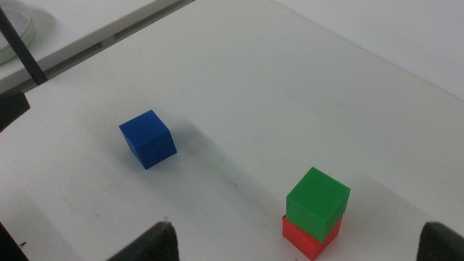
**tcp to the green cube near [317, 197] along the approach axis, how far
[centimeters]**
approximately 26.0 cm

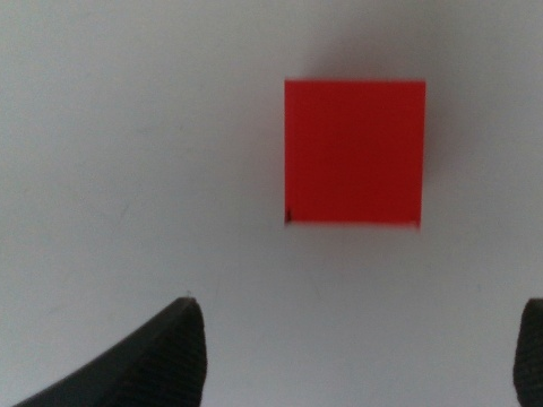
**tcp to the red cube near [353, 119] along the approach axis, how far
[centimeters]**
approximately 7.7 cm

